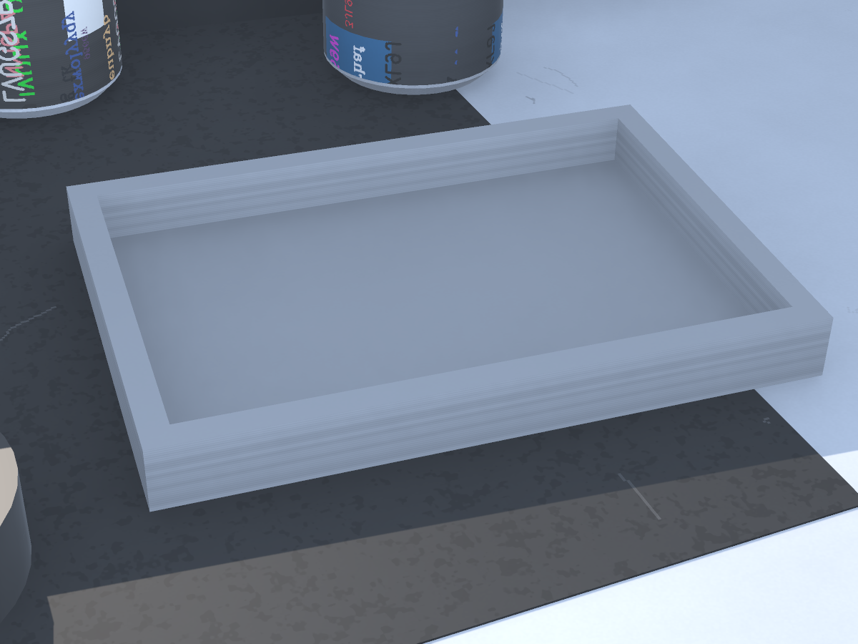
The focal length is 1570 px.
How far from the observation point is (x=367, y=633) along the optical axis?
0.280m

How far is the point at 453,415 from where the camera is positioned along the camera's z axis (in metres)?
0.318

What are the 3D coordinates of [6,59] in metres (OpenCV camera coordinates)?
(-0.114, -0.071, 0.425)

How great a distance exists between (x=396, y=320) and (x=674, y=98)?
144 mm

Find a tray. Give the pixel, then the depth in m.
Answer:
[423, 299], 0.363 m

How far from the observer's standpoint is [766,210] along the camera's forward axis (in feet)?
1.329

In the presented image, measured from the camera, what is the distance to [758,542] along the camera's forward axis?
0.302 meters

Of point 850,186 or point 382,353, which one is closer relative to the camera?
point 382,353

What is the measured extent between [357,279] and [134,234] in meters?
0.058

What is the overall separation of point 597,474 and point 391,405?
0.044 m

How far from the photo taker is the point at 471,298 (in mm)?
363

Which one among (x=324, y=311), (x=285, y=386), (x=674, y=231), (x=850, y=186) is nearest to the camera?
(x=285, y=386)

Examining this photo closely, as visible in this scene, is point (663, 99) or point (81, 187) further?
point (663, 99)

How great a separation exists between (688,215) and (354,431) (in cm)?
11.5

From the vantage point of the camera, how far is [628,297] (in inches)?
14.36

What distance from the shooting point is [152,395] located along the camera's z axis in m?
0.311

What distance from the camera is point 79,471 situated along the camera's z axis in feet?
1.036

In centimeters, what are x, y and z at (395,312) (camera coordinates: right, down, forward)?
(-0.8, -0.2, 35.8)
